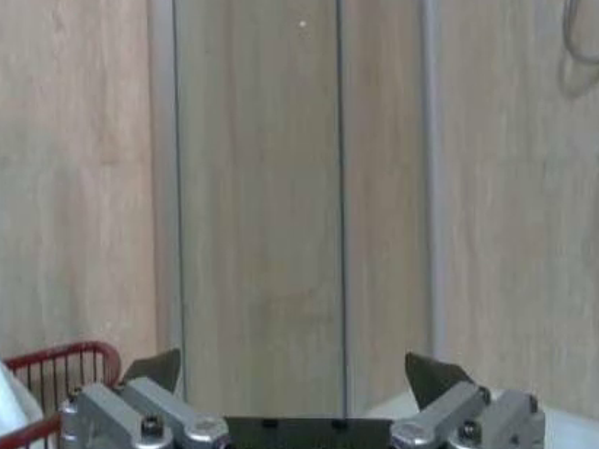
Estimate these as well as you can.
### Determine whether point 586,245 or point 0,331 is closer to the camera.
point 0,331

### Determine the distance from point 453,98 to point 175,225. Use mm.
approximately 876 mm

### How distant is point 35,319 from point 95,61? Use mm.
approximately 306 mm

